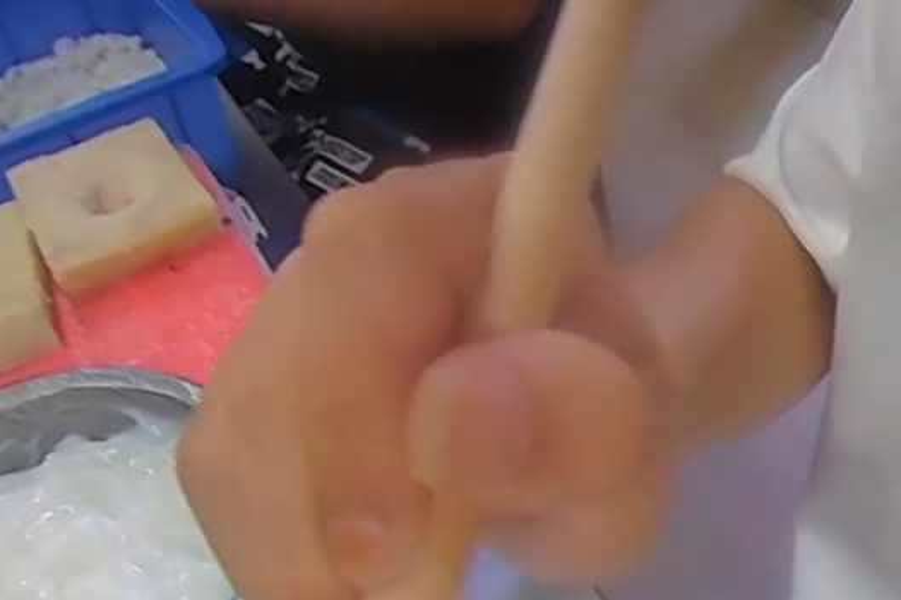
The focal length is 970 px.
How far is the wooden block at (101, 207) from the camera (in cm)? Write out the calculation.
Edge pixels: (34, 237), (190, 169)
True span: about 7.8 cm
Apparent span = sqrt((190 - 34)^2 + (237 - 169)^2) = 170 px
Depth = focal length * true span / apparent span = 970 * 7.8 / 170 = 44.5 cm
